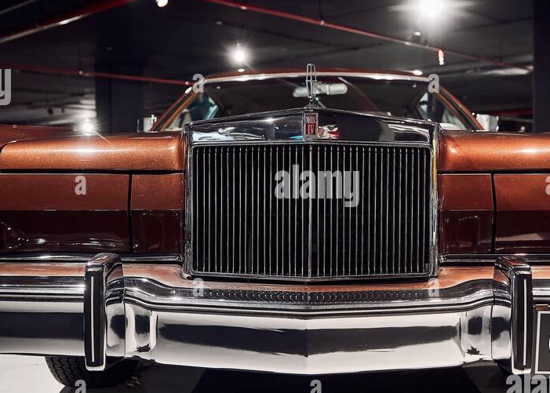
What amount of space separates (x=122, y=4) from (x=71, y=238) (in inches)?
284

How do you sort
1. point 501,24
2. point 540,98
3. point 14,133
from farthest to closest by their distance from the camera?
point 501,24
point 540,98
point 14,133

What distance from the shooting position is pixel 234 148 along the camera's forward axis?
2.30 metres

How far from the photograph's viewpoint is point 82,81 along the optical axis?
17.6 m

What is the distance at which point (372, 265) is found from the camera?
226 centimetres

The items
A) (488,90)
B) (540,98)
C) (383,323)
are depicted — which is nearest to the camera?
(383,323)

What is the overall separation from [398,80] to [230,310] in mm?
2109

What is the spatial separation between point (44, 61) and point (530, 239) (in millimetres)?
13885

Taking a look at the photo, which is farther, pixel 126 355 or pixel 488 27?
pixel 488 27

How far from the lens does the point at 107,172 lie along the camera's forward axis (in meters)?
2.41

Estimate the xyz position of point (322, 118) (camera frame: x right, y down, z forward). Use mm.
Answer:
(161, -257, 2213)

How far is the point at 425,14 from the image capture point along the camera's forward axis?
10375mm

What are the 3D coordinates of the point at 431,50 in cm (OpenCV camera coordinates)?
(317, -293, 1334)

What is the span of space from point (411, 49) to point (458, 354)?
1226cm

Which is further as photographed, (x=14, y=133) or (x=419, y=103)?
(x=419, y=103)

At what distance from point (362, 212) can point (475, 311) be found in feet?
1.66

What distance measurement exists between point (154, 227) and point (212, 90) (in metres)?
1.58

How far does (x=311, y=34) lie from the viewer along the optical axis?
39.1 ft

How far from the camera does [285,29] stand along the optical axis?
11470mm

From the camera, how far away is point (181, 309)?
2.07 m

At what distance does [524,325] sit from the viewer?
193 centimetres

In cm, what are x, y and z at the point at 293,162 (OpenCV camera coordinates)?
(6, -11, 225)

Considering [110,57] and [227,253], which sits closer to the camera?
[227,253]
